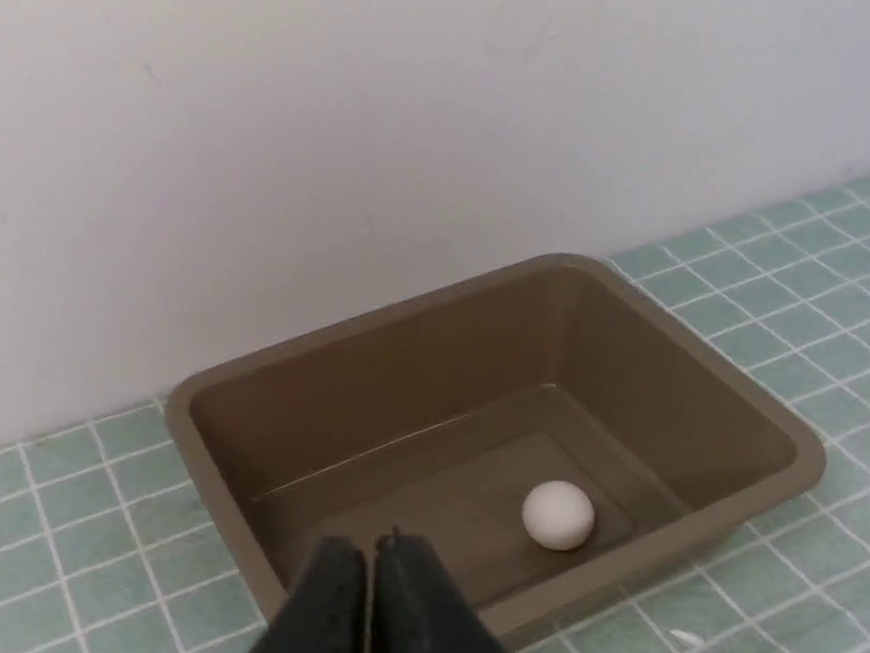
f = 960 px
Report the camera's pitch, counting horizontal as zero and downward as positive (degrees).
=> 37
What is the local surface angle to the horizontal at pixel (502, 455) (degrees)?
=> 1
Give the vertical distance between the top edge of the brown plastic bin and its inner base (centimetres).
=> 9.4
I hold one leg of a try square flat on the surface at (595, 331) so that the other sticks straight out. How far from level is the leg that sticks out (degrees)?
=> 6
